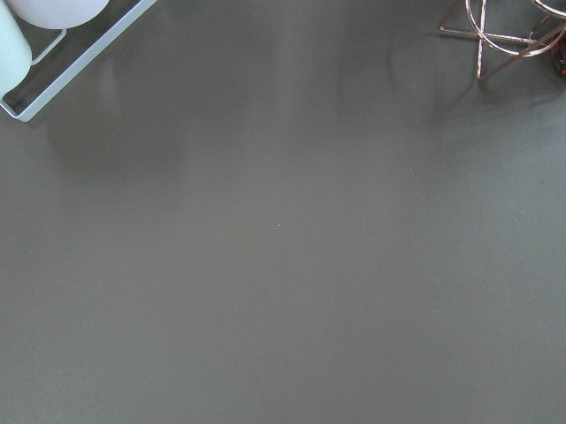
Give the depth of the point at column 202, row 312 relative to the camera. (in inches) 14.3 inches
Tell me the distance between the point at column 92, row 321 and the point at column 202, row 312. (in inches) 3.8 inches
how far away is the point at column 106, row 51 from the camera in this shot
(in inches) 14.5 inches
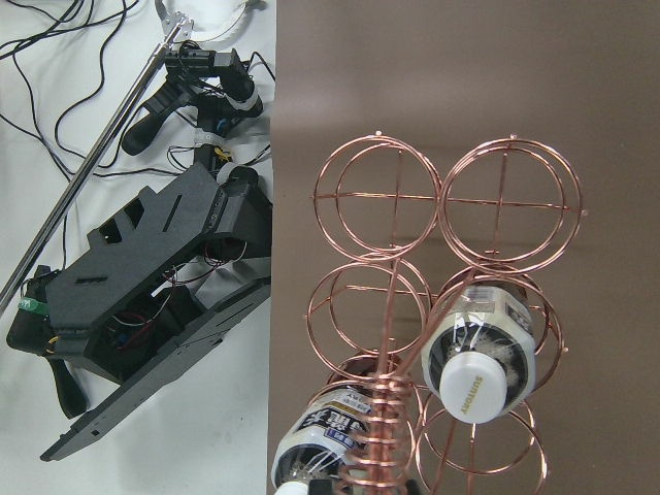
Give the depth of the point at column 538, row 87 relative to the camera. (in inches) 17.8 inches
Tell me the distance between the point at column 48, row 88 and the point at column 436, row 162. (in inches) 25.8 inches
how far away is the point at column 48, row 88 from the camera in this shot
(in inches) 30.4 inches
